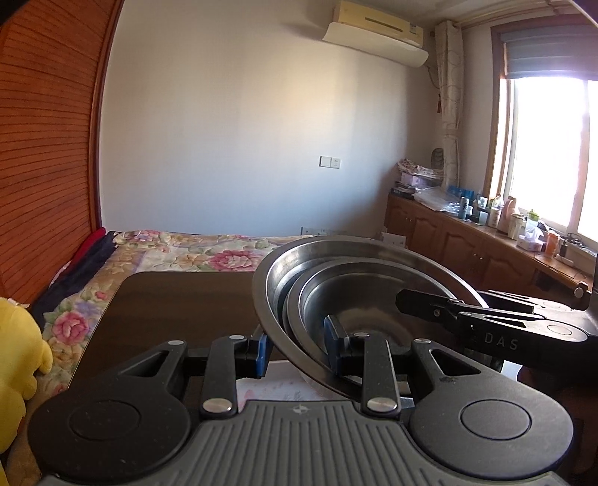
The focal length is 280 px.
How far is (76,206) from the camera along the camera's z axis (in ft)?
2.820

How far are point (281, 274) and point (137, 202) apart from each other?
7.310 ft

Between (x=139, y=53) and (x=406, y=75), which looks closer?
(x=139, y=53)

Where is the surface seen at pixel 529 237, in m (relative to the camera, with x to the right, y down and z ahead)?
(1.229, -0.114, 1.133)

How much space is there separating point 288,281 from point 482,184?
84.17 inches

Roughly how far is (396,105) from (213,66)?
1568 mm

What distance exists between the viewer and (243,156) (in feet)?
6.608

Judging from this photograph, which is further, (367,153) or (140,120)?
(367,153)

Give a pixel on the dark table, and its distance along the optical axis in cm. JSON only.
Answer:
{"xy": [179, 303], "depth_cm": 41.2}

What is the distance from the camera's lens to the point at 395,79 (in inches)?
78.13

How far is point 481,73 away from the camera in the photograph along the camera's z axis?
1486mm

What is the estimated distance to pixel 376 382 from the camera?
2.76 inches

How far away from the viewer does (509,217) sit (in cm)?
135.2

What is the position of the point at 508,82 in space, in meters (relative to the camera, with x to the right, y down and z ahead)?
(1.566, -1.342, 1.343)

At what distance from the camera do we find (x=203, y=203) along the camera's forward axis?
2073mm

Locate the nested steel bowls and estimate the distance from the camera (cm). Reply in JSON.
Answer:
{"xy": [359, 295], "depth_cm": 21.8}

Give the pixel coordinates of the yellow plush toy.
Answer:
(17,359)

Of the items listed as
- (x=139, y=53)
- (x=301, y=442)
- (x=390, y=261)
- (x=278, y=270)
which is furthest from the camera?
(x=139, y=53)

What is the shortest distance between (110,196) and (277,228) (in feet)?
4.793

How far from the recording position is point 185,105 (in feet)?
5.726
